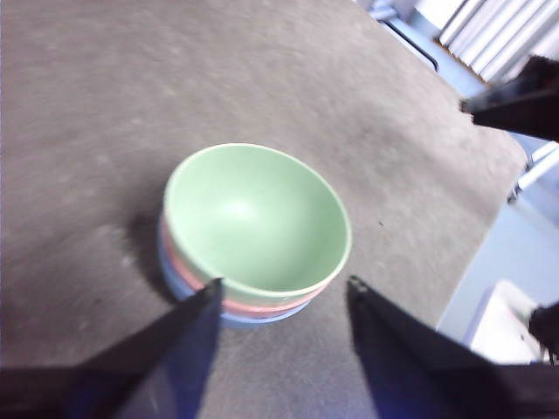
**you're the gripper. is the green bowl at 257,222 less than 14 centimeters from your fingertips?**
no

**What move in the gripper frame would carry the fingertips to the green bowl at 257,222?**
left by 2.9 centimeters, down by 7.9 centimeters, forward by 25.5 centimeters

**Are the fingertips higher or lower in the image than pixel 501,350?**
higher

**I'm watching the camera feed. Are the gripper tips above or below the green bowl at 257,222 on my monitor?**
below

